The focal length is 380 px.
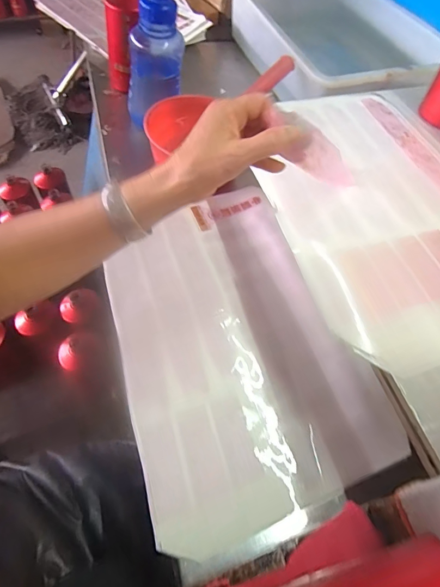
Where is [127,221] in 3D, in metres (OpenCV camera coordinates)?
(-0.077, -0.063, 0.312)

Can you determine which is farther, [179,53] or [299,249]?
[179,53]

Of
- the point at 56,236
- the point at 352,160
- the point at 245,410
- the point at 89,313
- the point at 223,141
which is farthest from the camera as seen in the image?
the point at 89,313

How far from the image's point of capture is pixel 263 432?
43.6cm

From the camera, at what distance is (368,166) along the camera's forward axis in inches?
19.78

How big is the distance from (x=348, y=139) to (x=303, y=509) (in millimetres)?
456

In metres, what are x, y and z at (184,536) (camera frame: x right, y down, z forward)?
(-0.030, 0.199, 0.387)

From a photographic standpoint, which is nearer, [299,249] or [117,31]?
[299,249]

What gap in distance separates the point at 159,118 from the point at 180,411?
430 millimetres

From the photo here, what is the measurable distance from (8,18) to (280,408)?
2.412 metres

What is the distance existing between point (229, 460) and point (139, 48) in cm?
57.4

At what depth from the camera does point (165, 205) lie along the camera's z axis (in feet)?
1.014

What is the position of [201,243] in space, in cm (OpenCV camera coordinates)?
(-2.5, -7.7, 53.9)

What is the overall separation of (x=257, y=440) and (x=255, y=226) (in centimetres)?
27.9

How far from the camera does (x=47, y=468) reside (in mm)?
486

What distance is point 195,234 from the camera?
1.787 ft

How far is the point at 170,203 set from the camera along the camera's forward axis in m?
0.307

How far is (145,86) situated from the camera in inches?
23.47

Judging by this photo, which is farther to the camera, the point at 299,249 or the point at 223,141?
the point at 299,249

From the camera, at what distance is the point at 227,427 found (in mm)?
433

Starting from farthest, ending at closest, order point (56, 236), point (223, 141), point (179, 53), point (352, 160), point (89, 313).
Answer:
point (89, 313)
point (179, 53)
point (352, 160)
point (56, 236)
point (223, 141)

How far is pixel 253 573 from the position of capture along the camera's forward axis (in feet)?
1.153

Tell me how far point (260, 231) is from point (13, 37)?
223.6cm
